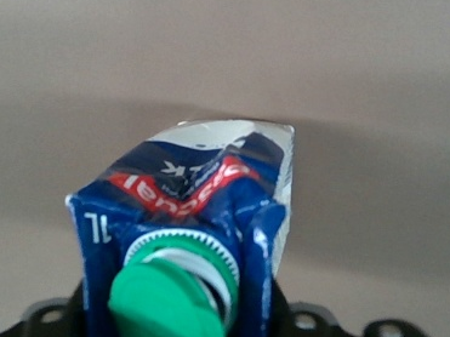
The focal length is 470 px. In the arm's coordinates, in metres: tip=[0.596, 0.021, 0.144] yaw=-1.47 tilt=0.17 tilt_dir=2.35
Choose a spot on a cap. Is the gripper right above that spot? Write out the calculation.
Cap: at (171, 320)
Where the gripper would land: (185, 280)
Offset right in the image: about 0.007 m (measured parallel to the ground, though from here the point appears left of the landing spot)
Offset up in the image: about 0.024 m (measured parallel to the ground, though from here the point appears below the landing spot)
Image right, in the arm's axes = (cos(yaw), sin(yaw)) = (cos(-1.47), sin(-1.47)) = (0.101, -0.995)
Image up, in the arm's axes = (-sin(yaw), cos(yaw)) = (0.995, 0.101)
Move = offset right * image right + offset up * image up = 0.007 * (0.101, -0.995) + 0.024 * (0.995, 0.101) = (0.025, -0.005) m
Target = tip + move = (0.596, 0.021) + (0.025, -0.005) = (0.621, 0.016) m
Length of the move = sqrt(0.025^2 + (-0.005)^2) = 0.025 m
Lined up (within 0.02 m)? 0.025 >= 0.02, so no
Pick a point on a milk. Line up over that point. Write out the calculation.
Milk: at (189, 193)
Where the gripper would land: (185, 280)
Offset right in the image: about 0.007 m
Offset up in the image: about 0.042 m
Image right, in the arm's axes = (cos(yaw), sin(yaw)) = (cos(-1.47), sin(-1.47)) = (0.101, -0.995)
Image up, in the arm's axes = (-sin(yaw), cos(yaw)) = (0.995, 0.101)
Move = offset right * image right + offset up * image up = 0.007 * (0.101, -0.995) + 0.042 * (0.995, 0.101) = (0.042, -0.003) m
Target = tip + move = (0.596, 0.021) + (0.042, -0.003) = (0.638, 0.018) m
Length of the move = sqrt(0.042^2 + (-0.003)^2) = 0.042 m
Lined up before moving (within 0.02 m)? 0.042 >= 0.02, so no
